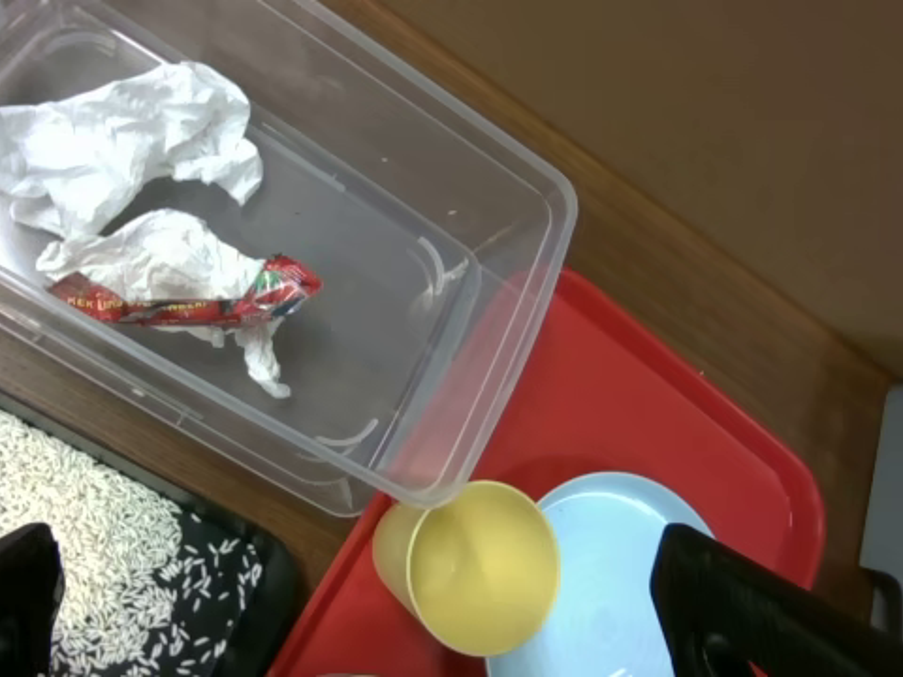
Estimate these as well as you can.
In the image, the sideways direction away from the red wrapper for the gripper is right.
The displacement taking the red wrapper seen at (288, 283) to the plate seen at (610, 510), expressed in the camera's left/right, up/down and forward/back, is 19.8 cm to the right, 13.9 cm down and 9.2 cm forward.
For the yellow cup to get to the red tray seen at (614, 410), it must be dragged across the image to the right.
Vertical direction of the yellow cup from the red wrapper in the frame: down
